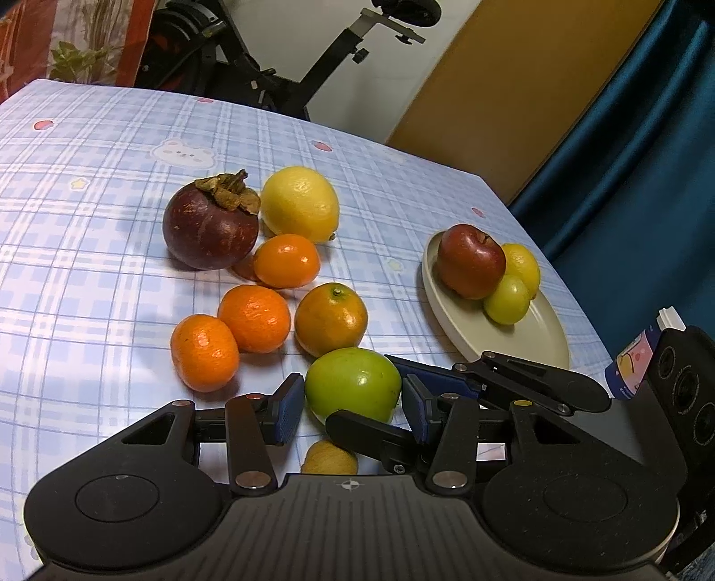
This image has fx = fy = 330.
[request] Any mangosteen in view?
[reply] Yep
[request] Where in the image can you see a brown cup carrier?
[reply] I'd need a view that shows the brown cup carrier, and this one doesn't.
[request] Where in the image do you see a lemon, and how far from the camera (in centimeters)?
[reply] (300, 204), 22.2 cm
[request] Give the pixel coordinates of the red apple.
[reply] (469, 262)
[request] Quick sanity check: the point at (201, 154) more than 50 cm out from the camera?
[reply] Nope
